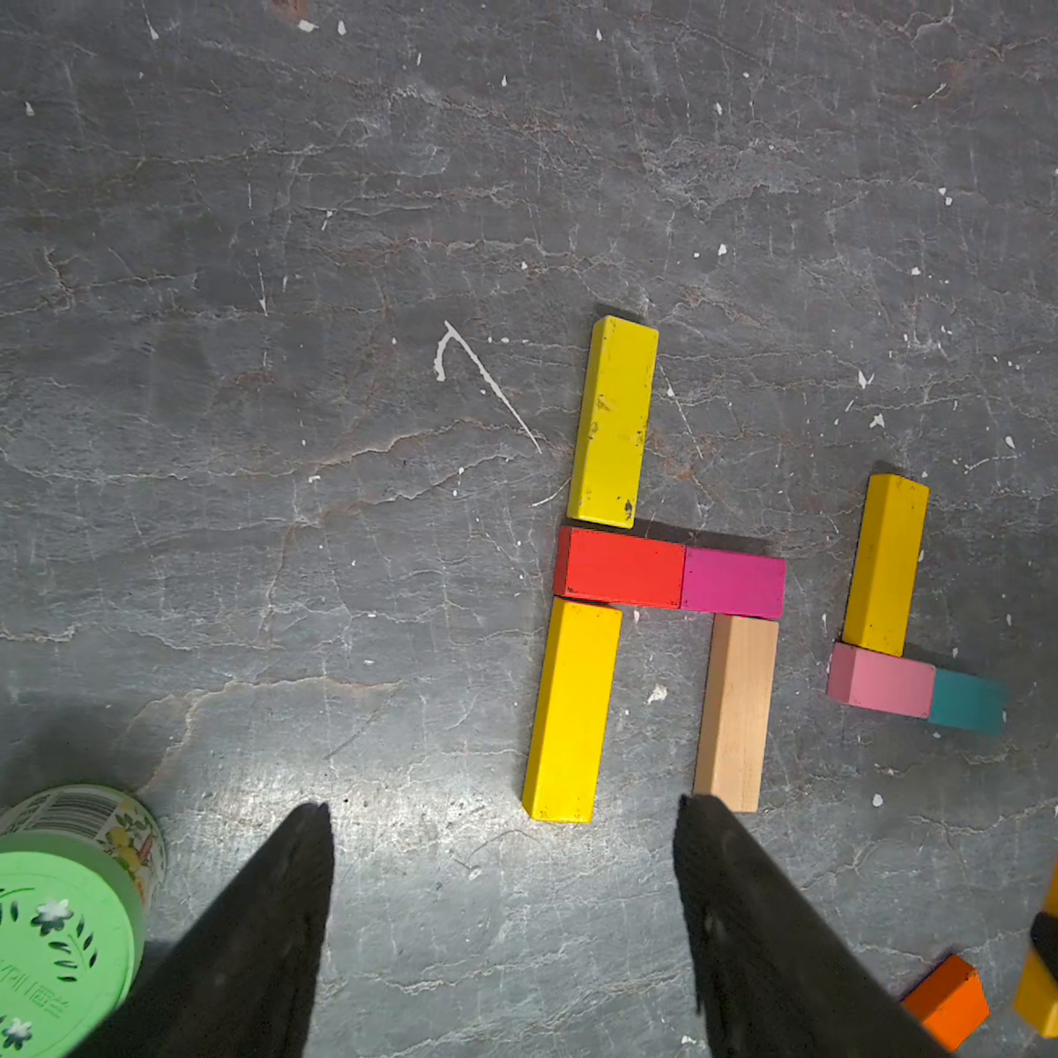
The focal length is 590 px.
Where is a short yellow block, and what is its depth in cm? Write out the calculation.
Pixel: (892, 523)
Opposite edges: (871, 650), (901, 478)
Span in the image = √((901 - 871)² + (650 - 478)²) = 175 px
Physical span ≈ 8.9 cm
Depth = focal length × physical span / span in the image = 590 × 8.9 / 175 = 30.0 cm
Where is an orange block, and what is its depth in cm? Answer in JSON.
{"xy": [951, 1008], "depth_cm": 32.9}
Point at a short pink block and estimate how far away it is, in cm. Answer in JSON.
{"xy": [875, 681], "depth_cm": 31.5}
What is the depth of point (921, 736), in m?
0.34
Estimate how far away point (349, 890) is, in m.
0.25
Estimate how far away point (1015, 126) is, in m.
0.38
